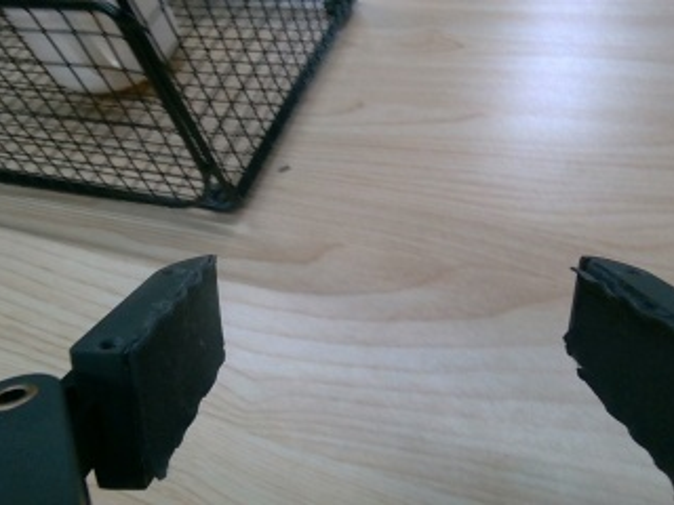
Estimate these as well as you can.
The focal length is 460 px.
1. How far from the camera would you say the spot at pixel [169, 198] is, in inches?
approx. 8.9 inches
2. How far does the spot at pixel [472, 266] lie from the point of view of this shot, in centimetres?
approx. 18.6 centimetres
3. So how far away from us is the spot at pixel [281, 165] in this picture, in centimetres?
approx. 24.0 centimetres
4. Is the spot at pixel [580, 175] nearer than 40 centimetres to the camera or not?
yes
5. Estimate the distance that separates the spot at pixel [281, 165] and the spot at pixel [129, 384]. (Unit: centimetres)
approx. 18.6 centimetres
